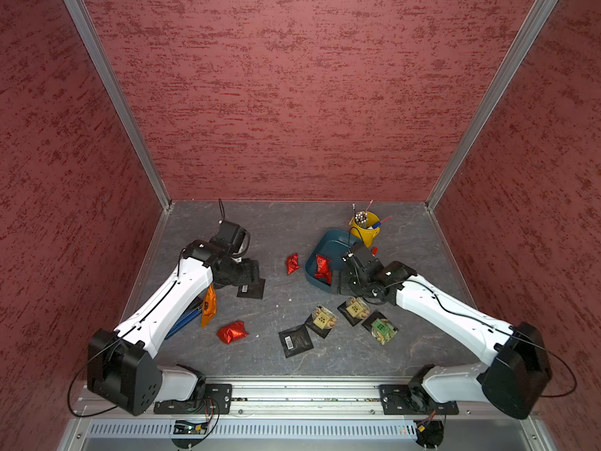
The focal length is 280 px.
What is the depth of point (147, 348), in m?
0.419
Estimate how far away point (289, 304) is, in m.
0.935
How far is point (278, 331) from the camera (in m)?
0.875
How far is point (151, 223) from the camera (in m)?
1.165
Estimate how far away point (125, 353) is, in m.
0.400
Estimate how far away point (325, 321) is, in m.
0.893
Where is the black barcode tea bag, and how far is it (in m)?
(296, 339), 0.858 m
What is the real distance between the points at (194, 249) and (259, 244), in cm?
52.5
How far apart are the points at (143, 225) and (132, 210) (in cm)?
9.5
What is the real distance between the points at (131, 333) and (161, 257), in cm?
68.2
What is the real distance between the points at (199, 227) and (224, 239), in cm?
55.9
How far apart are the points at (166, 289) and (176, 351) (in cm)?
45.7
